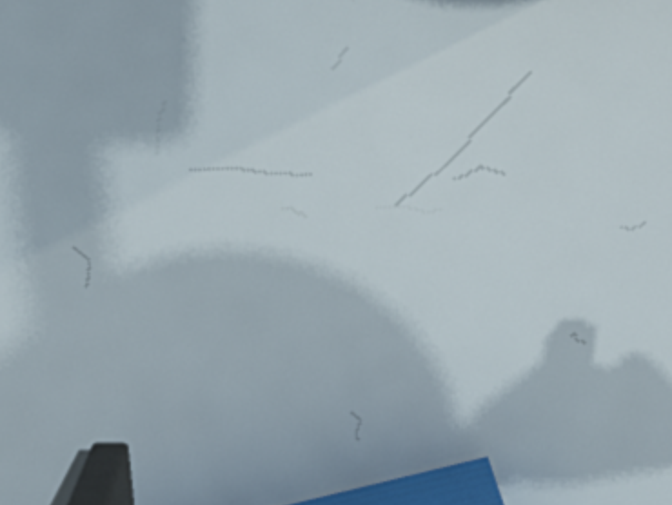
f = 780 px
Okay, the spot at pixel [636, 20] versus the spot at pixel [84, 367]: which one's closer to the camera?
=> The spot at pixel [636, 20]
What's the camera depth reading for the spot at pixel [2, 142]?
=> Around 6.5 in
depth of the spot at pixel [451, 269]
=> Around 6.9 in
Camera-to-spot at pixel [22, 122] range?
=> Around 6.4 in
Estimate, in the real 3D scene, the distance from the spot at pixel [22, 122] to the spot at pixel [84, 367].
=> Around 2.3 in
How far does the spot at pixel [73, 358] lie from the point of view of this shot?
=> Around 7.2 in
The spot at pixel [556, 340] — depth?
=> Around 7.2 in
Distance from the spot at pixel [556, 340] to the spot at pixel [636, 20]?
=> Around 2.8 in
